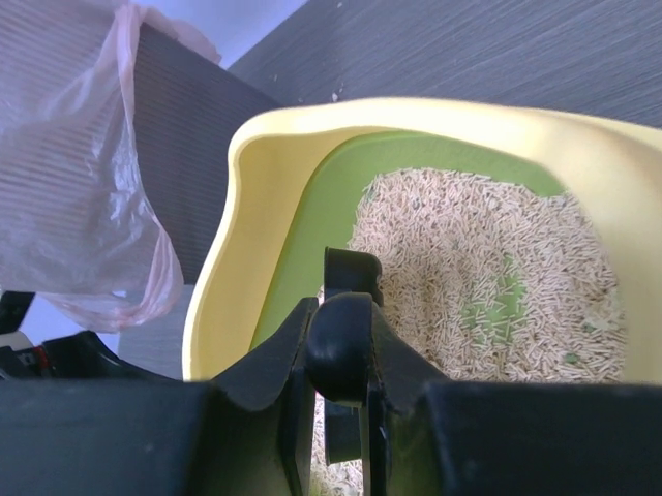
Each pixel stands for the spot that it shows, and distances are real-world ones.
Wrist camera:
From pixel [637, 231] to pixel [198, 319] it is 0.23 m.
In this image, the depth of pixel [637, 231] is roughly 0.10 m.
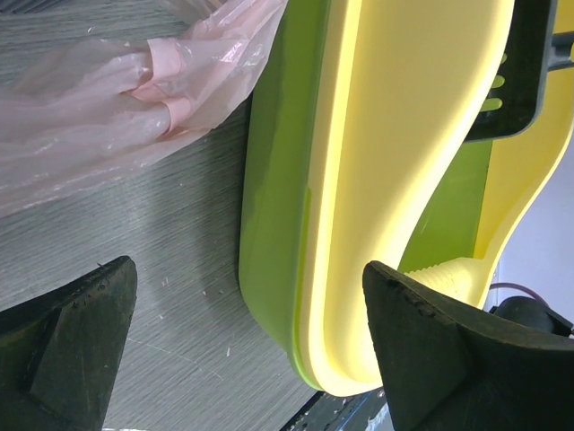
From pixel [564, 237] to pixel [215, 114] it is 0.78 m.
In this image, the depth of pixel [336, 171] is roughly 0.20 m.
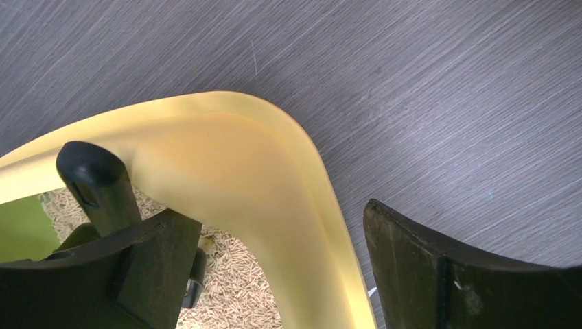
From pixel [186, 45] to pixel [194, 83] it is 0.03 m.
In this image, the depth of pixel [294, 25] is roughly 0.24 m.
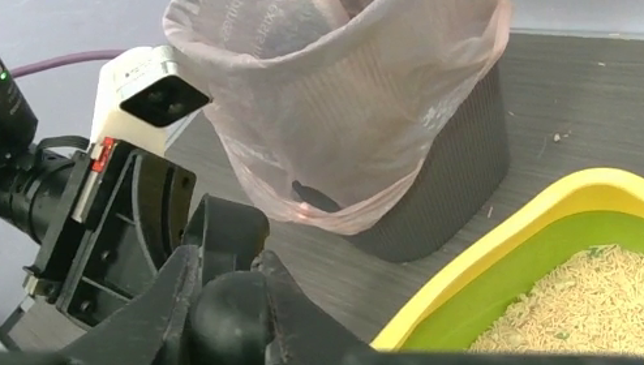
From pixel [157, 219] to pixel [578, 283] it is 0.36 m.
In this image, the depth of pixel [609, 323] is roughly 0.46 m.
